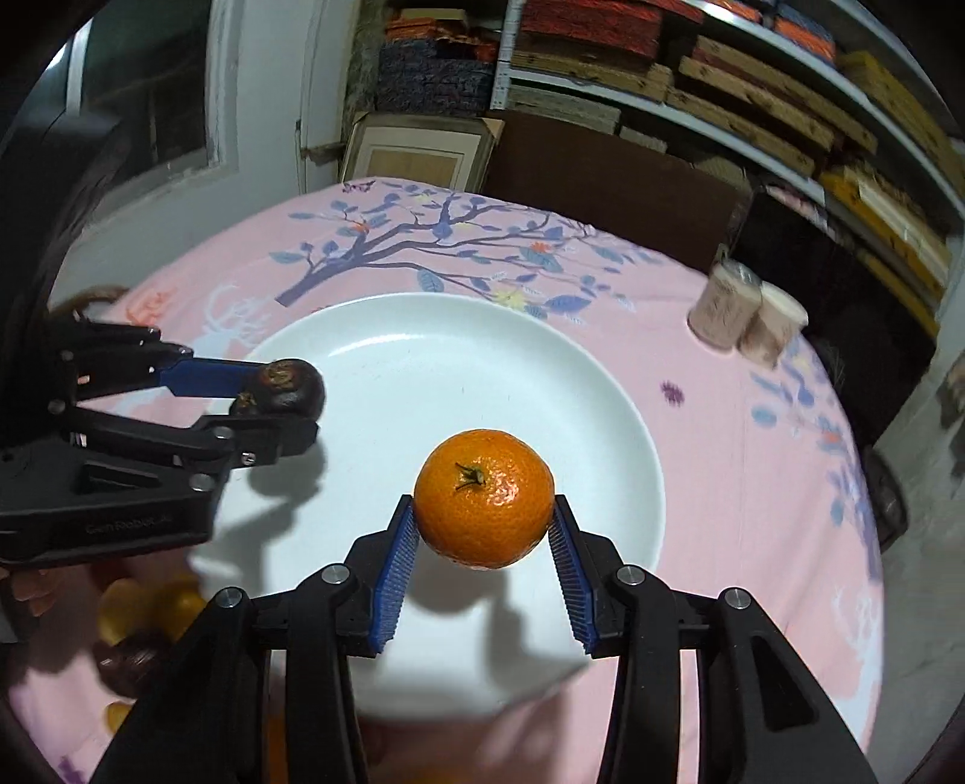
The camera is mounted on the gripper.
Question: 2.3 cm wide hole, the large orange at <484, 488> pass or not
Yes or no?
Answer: No

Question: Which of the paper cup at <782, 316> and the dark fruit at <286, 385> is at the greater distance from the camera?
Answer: The paper cup

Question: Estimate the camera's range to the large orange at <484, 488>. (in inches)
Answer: About 4.0 in

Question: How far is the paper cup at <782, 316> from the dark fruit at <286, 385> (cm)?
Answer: About 44.8 cm

